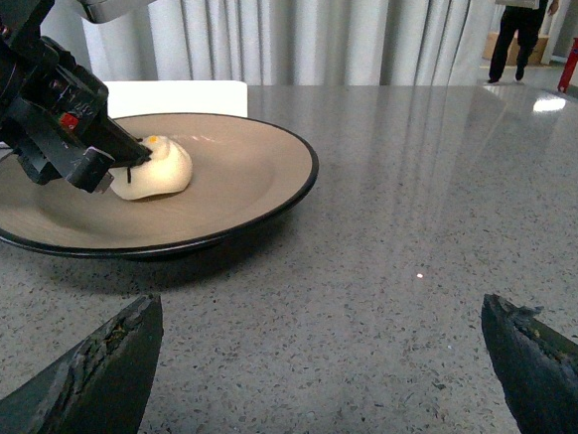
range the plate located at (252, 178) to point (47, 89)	15 centimeters
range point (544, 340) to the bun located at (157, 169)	23 centimeters
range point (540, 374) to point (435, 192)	28 centimeters
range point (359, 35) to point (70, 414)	71 centimeters
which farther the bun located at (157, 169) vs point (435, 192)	point (435, 192)
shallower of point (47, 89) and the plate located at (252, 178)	point (47, 89)
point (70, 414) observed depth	6 centimeters
